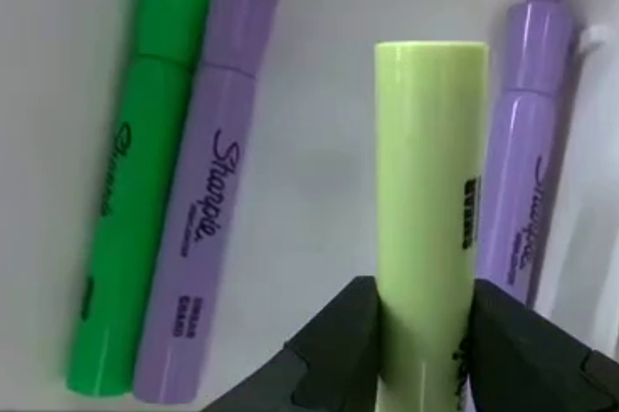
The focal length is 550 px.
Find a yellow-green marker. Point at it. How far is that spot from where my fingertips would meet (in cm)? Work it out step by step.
Where the fingertips would meet: pixel (431, 308), depth ~ 11.0 cm
Yellow-green marker: pixel (428, 192), depth ~ 7.9 cm
Ahead = object depth - fingertip depth = 7.9 - 11.0 = -3.1 cm
Right of the fingertips ~ -0.3 cm
Down from the fingertips ~ -2.2 cm
Distance = sqrt(ahead**2 + right**2 + down**2) = sqrt((-3.1)**2 + (-0.3)**2 + (-2.2)**2) = 3.8 cm
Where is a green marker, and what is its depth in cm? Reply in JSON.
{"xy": [137, 177], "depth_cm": 13.4}
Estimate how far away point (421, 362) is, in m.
0.087
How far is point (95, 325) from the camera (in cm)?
13.5
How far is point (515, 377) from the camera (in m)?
0.078
